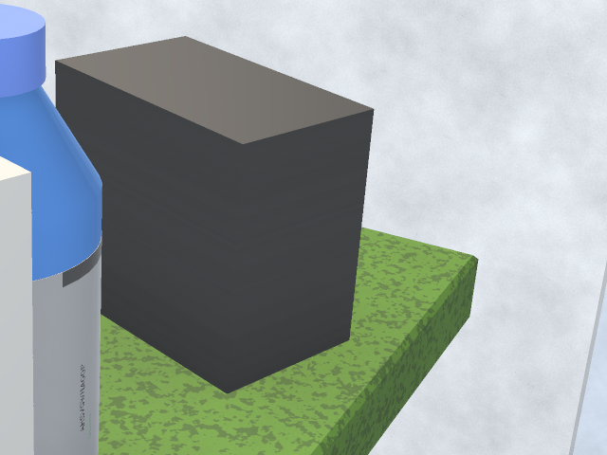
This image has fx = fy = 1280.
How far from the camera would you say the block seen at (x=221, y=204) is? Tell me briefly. Looks like 37.0 centimeters.
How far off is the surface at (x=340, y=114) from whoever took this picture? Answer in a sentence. It's roughly 38.6 centimeters from the lens.
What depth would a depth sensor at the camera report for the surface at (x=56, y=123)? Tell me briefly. 29.1 centimeters from the camera.
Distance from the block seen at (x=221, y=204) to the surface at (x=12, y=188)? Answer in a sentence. My estimate is 14.7 centimeters.
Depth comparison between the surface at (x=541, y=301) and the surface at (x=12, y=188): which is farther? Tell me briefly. The surface at (x=541, y=301).
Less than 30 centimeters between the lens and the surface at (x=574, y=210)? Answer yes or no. No.
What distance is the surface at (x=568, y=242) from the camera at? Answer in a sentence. The camera is 78.9 centimeters from the surface at (x=568, y=242).
